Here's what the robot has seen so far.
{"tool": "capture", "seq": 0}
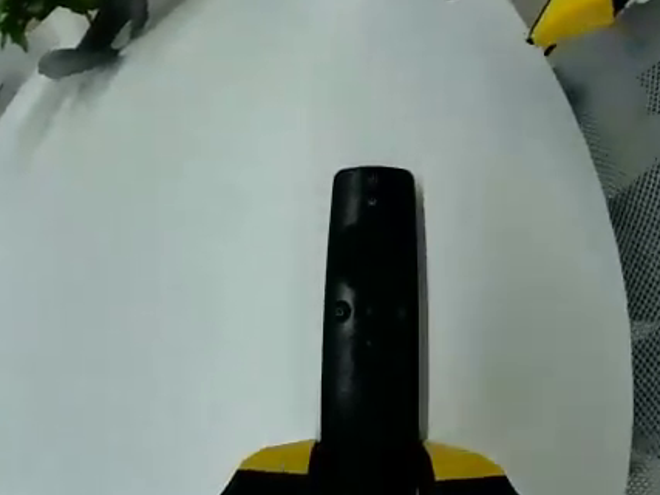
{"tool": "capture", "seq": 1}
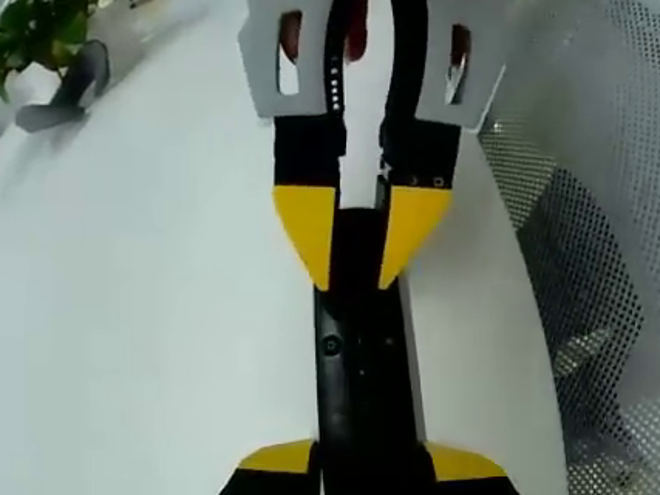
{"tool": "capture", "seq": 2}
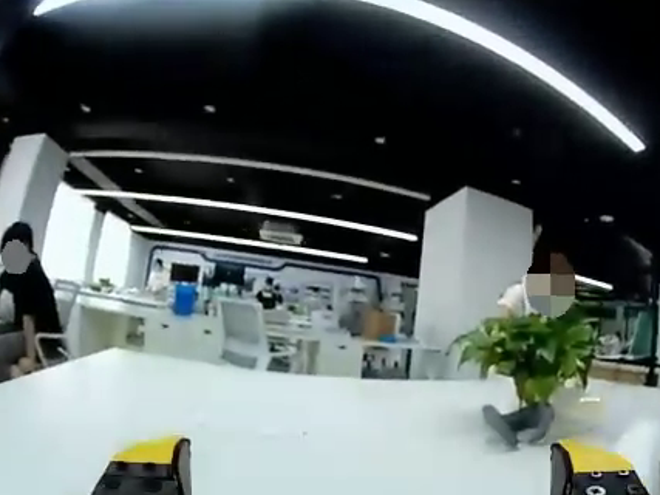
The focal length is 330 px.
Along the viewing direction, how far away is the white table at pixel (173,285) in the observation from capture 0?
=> 0.160 m
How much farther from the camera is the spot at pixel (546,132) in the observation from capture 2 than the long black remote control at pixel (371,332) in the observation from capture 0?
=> 2.007 m
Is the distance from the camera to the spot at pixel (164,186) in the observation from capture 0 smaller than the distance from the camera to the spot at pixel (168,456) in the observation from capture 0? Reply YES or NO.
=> NO
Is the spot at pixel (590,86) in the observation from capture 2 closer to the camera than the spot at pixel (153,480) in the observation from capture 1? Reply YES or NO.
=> NO
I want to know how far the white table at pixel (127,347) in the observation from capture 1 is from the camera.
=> 0.155 m
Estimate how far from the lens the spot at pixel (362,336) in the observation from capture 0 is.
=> 0.114 m
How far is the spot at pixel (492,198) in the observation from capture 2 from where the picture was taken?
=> 3.309 m
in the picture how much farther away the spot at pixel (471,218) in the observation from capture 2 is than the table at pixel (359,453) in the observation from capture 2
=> 2.744 m
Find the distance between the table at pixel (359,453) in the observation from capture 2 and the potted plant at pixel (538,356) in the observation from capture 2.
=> 0.437 m
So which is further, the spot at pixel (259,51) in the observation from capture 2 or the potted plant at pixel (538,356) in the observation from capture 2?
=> The spot at pixel (259,51) in the observation from capture 2
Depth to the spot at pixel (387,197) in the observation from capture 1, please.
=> 0.108 m
